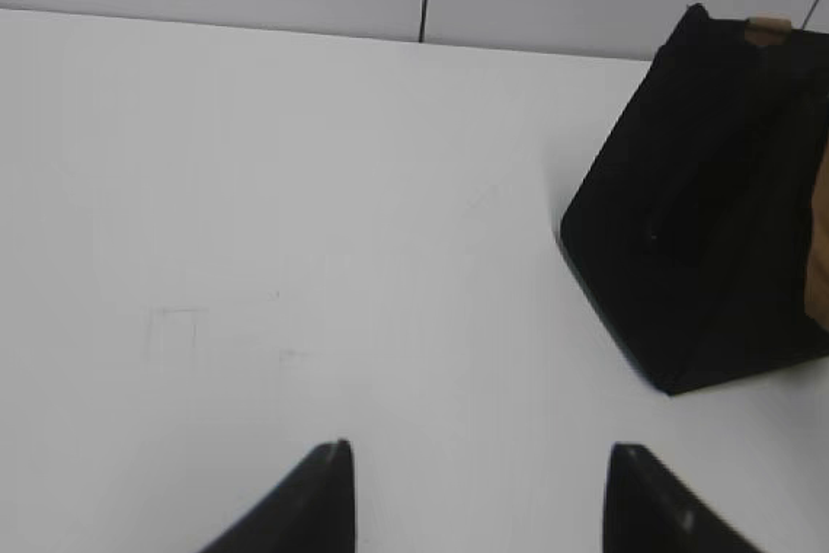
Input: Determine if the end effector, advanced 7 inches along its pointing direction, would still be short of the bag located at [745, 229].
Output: Yep.
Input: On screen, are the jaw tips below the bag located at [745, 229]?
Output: Yep.
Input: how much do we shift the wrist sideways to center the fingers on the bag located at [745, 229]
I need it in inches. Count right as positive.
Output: 5.3
